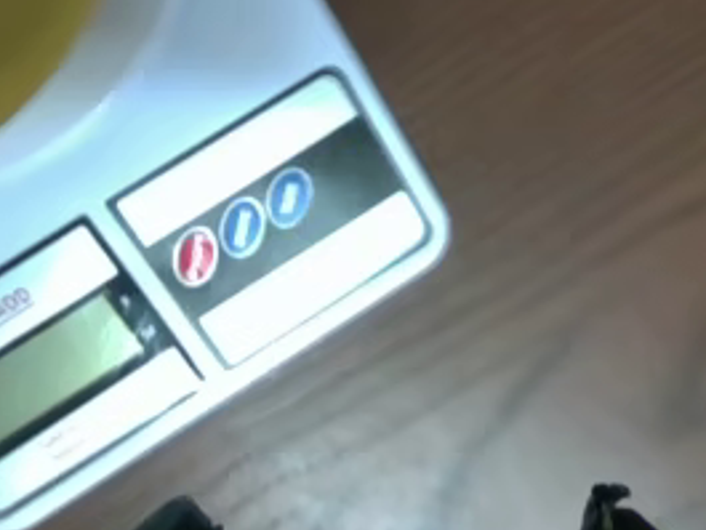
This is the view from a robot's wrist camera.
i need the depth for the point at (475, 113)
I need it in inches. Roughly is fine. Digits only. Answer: 10
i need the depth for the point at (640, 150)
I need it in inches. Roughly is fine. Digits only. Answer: 10
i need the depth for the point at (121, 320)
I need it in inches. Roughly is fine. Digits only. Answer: 9
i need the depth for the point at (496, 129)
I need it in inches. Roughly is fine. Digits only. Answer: 10
